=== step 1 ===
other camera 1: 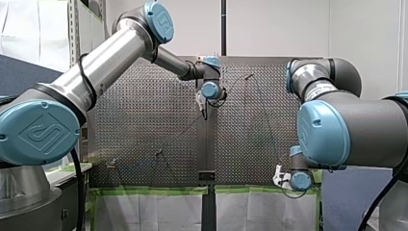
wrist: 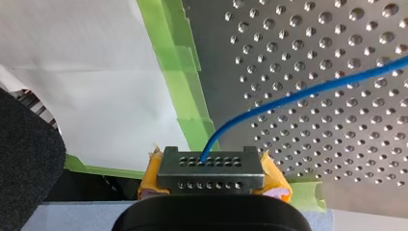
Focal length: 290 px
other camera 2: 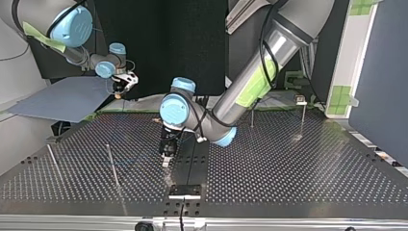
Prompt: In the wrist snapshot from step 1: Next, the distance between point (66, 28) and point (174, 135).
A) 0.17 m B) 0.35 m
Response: A) 0.17 m

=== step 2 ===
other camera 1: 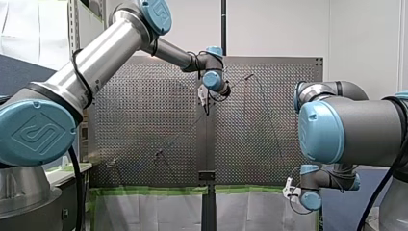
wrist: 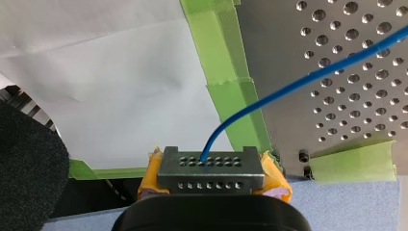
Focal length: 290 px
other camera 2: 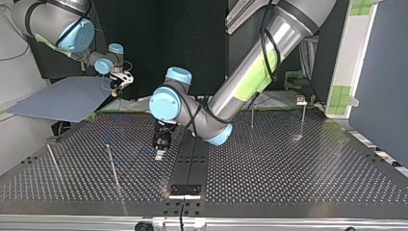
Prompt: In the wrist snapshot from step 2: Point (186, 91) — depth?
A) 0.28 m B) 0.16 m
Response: A) 0.28 m

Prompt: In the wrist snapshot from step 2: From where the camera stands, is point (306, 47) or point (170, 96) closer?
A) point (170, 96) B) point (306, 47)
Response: B) point (306, 47)

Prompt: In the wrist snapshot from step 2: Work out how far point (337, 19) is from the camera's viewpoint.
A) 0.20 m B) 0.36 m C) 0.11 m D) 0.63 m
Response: A) 0.20 m

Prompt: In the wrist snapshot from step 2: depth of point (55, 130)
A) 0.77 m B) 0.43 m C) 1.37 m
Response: B) 0.43 m

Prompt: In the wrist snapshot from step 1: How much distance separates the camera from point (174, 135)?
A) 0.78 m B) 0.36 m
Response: B) 0.36 m

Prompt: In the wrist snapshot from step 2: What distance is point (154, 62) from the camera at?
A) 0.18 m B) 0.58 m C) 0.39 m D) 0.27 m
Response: D) 0.27 m

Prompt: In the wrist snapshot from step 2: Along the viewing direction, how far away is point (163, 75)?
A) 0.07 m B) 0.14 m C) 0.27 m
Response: C) 0.27 m

